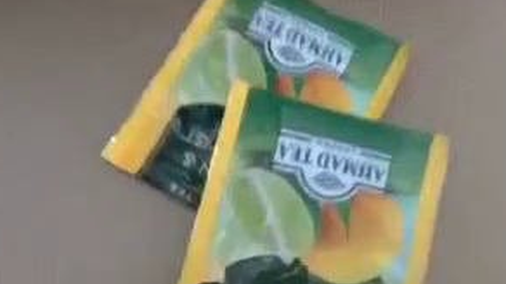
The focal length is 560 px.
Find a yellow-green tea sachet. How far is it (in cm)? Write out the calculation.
Pixel: (311, 239)
Edge pixels: (197, 213), (427, 266)
Span in pixels = √((427 - 197)² + (266 - 213)²) = 236 px
Physical span ≈ 6.7 cm
Distance = focal length · physical span / span in pixels = 560 · 6.7 / 236 = 15.9 cm
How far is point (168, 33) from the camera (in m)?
0.177
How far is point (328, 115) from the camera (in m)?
0.167
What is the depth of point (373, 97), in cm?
17.3
